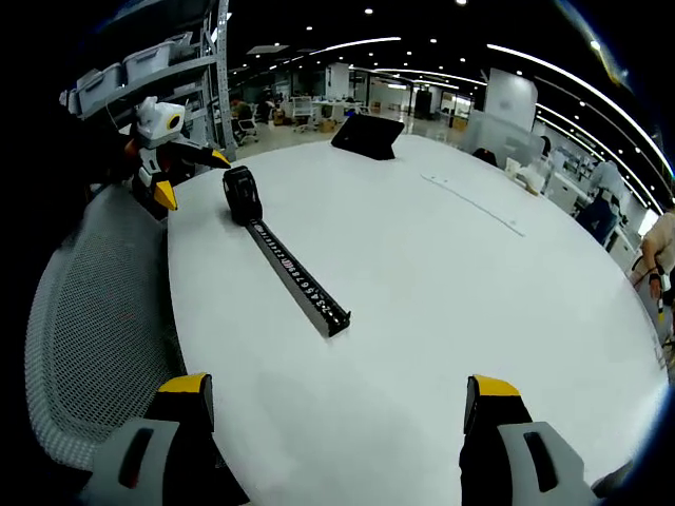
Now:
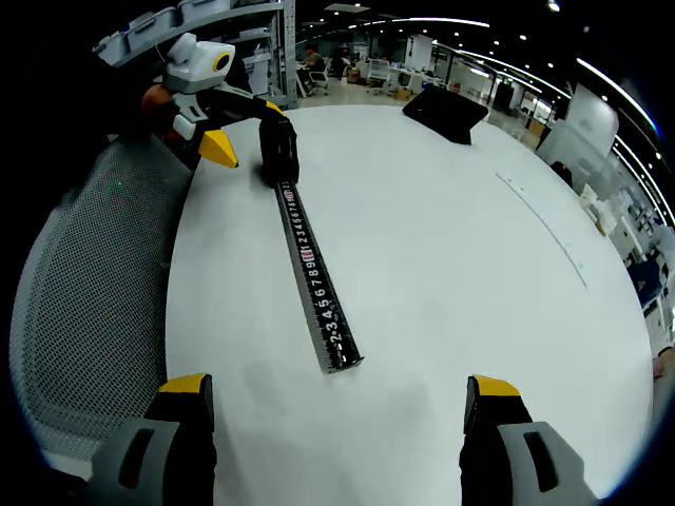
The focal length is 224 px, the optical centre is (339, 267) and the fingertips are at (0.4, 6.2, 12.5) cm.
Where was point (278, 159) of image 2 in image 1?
[245, 202]
